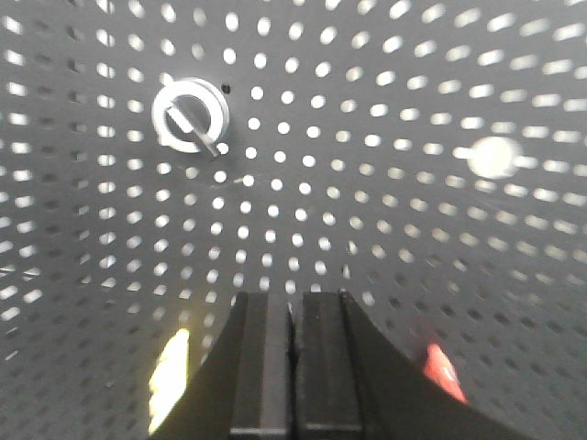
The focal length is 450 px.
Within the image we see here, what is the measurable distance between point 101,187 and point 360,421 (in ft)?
0.79

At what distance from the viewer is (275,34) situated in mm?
237

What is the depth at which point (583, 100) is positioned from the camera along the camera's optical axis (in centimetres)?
23.8

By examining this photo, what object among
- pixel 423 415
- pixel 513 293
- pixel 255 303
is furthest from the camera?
pixel 513 293

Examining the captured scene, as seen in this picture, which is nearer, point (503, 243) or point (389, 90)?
point (389, 90)

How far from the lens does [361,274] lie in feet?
0.91

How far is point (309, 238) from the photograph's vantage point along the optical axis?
0.27m

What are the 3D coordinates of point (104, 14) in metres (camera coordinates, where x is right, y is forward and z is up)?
(-0.098, 0.238, 0.099)

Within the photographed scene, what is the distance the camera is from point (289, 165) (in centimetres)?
25.9

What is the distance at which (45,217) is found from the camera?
0.919ft

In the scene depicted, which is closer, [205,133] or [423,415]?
[423,415]

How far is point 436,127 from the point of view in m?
0.25

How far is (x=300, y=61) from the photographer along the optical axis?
24.1 cm

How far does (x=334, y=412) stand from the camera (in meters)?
0.07

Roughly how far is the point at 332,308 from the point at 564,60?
207 mm

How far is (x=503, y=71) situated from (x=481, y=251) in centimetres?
10.2

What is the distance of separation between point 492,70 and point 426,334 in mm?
162

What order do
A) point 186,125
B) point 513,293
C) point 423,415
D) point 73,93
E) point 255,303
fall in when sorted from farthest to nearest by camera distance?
point 513,293, point 73,93, point 186,125, point 255,303, point 423,415

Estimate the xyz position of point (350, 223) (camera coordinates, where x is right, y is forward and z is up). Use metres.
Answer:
(0.034, 0.268, -0.011)

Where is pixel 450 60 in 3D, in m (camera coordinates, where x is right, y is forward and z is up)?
(0.081, 0.235, 0.075)

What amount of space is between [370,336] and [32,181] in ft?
0.83

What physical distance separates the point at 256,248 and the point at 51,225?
127 millimetres
